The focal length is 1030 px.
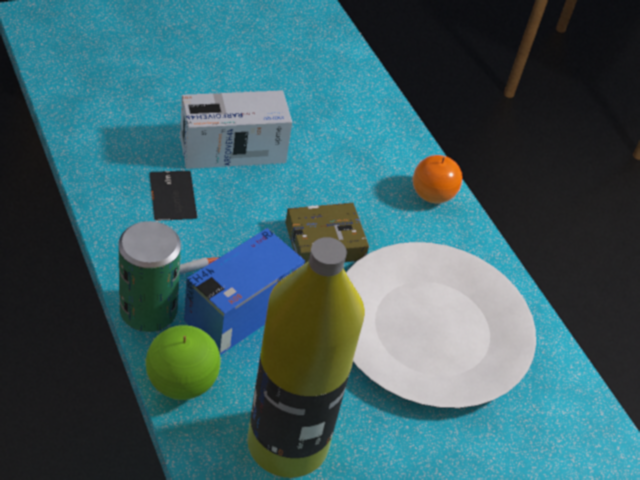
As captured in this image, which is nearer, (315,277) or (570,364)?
(315,277)

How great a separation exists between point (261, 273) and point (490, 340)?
0.290 metres

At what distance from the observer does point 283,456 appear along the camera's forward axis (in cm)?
104.0

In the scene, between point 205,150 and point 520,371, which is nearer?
point 520,371

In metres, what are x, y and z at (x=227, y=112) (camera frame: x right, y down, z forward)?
(-0.119, -0.164, 1.322)

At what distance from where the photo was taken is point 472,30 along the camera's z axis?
9.781 feet

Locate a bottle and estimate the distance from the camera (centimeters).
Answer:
(305,363), 91.8 centimeters

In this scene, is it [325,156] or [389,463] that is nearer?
[389,463]

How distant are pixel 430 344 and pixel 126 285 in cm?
35.8

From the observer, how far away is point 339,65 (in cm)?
153.5

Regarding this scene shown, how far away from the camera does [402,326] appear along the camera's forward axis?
3.998 ft

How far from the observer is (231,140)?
4.357 ft

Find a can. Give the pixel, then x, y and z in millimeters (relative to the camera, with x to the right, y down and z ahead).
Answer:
(149,276), at (-180, 39, 1091)

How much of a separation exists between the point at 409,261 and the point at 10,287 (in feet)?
3.816

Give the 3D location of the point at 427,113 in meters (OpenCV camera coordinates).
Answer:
(0.283, -0.333, 2.708)

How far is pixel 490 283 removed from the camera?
1.268 meters

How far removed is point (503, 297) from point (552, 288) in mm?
1144

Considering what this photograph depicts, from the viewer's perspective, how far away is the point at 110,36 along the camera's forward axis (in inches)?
59.41

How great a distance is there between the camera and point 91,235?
4.111ft
